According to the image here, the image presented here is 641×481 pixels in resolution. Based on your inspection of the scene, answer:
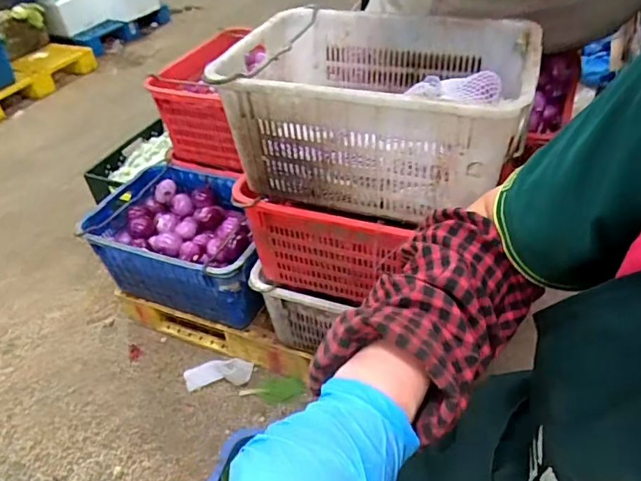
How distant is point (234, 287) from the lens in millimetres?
1400

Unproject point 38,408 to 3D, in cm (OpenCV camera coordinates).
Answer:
(-87.7, 52.3, 154.4)

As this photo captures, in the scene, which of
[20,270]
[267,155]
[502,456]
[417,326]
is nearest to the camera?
[417,326]

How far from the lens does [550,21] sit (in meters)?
1.032

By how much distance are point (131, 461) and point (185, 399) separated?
8.45 inches

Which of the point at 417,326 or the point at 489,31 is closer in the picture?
the point at 417,326

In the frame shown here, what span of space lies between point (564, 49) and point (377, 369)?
1250 mm

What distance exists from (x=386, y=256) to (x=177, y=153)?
3.271 feet

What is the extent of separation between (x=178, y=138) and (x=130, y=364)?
0.774 m

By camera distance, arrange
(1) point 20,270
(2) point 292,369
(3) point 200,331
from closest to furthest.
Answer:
(2) point 292,369 → (3) point 200,331 → (1) point 20,270

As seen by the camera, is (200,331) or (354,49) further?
(200,331)

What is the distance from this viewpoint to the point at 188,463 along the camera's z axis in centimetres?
139.3

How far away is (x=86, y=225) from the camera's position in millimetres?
1523

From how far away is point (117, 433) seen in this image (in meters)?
1.465

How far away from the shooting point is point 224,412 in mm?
1486

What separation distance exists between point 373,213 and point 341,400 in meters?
0.755

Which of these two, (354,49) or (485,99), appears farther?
(354,49)

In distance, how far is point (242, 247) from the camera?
146.4 centimetres

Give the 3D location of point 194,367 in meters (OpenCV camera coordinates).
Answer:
(-0.397, 0.401, 1.562)

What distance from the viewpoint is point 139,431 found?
4.788 feet

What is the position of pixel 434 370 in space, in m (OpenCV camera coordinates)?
(0.065, 0.074, 0.280)

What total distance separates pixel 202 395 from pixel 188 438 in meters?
0.129

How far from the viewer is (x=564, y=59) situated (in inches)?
50.64
